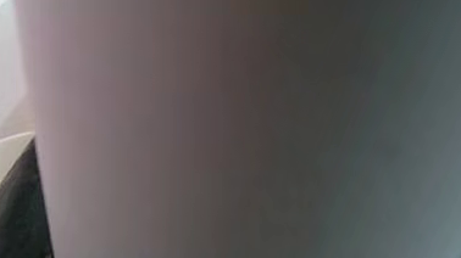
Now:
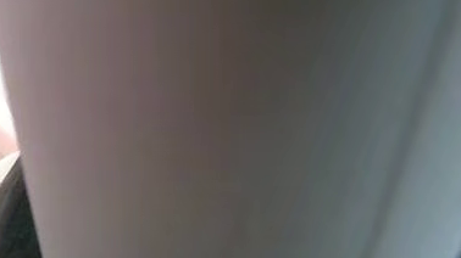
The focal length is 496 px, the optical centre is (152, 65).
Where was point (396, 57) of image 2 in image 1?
out of view
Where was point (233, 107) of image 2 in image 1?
out of view
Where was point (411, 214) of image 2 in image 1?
out of view
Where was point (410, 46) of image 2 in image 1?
out of view
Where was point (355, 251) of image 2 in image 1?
out of view
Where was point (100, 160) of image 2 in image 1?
out of view
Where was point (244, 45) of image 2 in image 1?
out of view
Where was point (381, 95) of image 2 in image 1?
out of view
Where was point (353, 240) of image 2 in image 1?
out of view
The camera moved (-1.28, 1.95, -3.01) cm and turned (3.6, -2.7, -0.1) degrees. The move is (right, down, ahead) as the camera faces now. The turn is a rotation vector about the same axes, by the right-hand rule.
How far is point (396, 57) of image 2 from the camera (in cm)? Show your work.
In image 1: out of view, so can't triangulate
Depth ≈ 5.0 cm
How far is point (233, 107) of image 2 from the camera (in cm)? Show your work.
In image 1: out of view, so can't triangulate
Depth ≈ 5.3 cm
